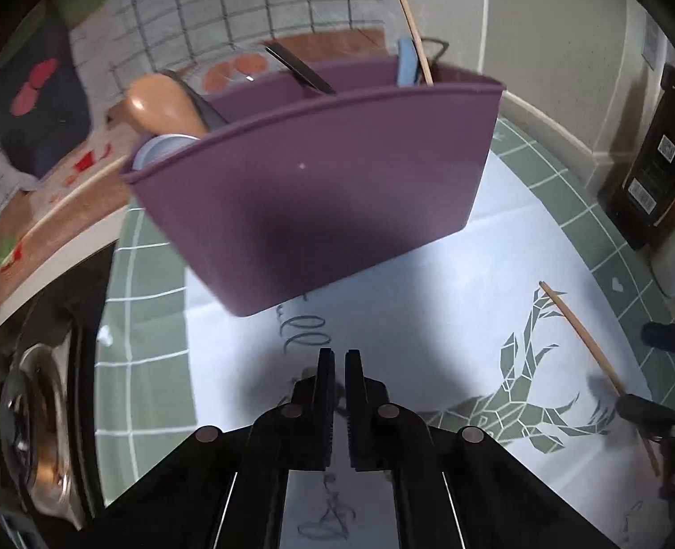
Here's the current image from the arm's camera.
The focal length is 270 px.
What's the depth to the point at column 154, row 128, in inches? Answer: 3.8
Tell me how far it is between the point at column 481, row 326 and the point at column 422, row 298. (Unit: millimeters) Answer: 40
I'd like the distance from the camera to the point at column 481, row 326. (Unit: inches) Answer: 5.6
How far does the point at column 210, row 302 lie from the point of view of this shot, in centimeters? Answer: 16.5
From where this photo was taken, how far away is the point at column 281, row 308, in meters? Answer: 0.160
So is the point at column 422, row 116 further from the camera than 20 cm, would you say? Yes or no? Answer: no
